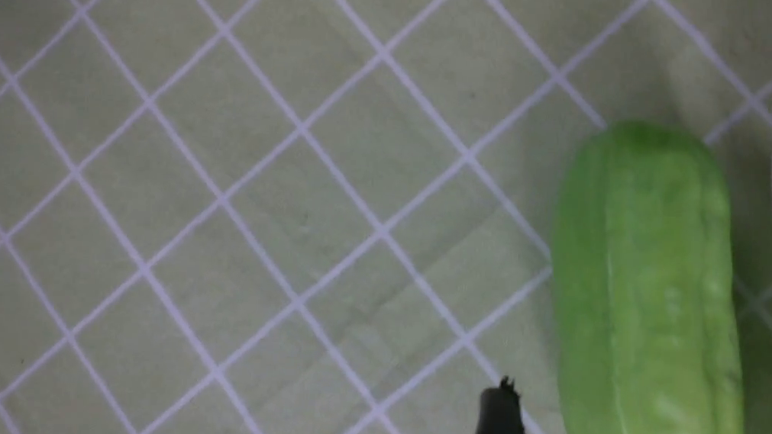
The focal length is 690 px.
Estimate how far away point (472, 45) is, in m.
0.242
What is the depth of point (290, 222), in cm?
25.1
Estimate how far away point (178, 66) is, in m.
0.262
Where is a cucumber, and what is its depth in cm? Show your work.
Pixel: (648, 319)
Edge pixels: (557, 333), (736, 323)
Apparent span = sqrt((736 - 557)**2 + (333 - 323)**2) = 179 px
Real span ~ 4.8 cm
Distance from the camera = focal length * real span / apparent span = 690 * 4.8 / 179 = 18.5 cm
